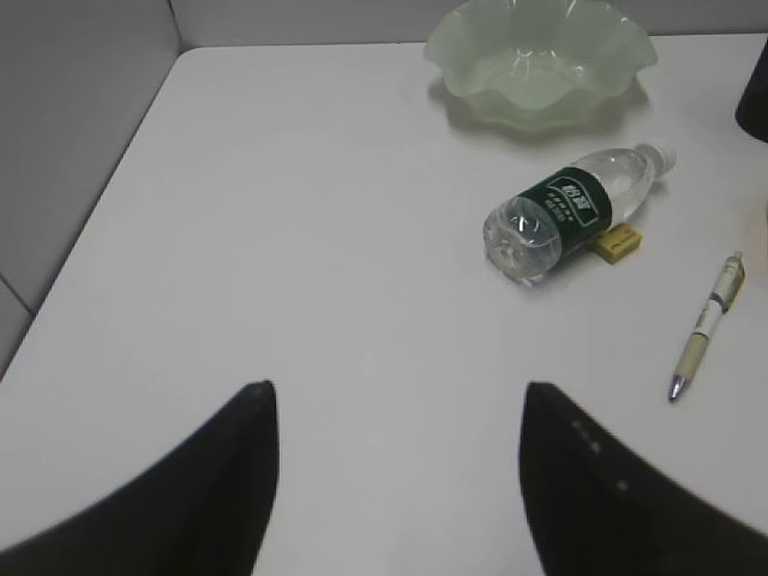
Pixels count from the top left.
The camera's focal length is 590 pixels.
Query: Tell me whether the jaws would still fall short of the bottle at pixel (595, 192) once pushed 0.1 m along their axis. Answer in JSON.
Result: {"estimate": true}
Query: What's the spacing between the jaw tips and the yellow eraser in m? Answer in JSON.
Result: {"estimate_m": 0.380}
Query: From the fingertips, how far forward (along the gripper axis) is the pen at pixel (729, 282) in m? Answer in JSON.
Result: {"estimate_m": 0.293}
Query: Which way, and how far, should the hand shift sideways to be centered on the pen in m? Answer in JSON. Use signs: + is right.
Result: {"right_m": 0.240}
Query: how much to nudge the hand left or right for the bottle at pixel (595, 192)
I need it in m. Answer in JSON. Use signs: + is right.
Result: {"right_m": 0.148}
